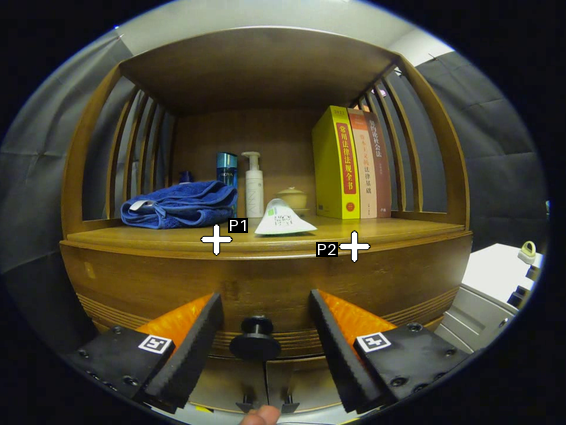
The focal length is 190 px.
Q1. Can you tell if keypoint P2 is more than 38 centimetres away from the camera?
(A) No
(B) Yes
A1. (A)

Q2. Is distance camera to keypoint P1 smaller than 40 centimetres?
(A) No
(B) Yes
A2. (B)

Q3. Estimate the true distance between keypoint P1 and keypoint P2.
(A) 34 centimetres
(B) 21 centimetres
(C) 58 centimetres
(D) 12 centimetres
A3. (D)

